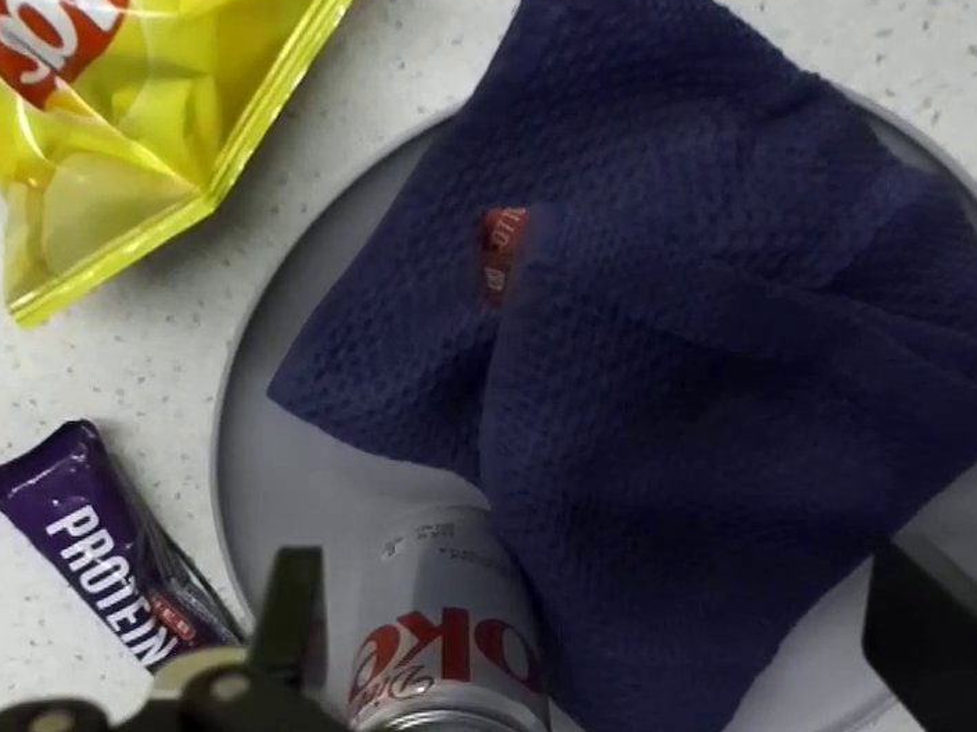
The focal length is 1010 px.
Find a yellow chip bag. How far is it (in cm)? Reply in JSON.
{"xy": [104, 86], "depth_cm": 24.1}
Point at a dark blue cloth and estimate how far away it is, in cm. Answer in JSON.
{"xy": [751, 359], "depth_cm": 28.0}
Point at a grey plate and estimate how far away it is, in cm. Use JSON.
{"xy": [308, 491], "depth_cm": 33.6}
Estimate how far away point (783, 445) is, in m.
0.30
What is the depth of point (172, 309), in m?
0.32
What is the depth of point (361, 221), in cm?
29.3
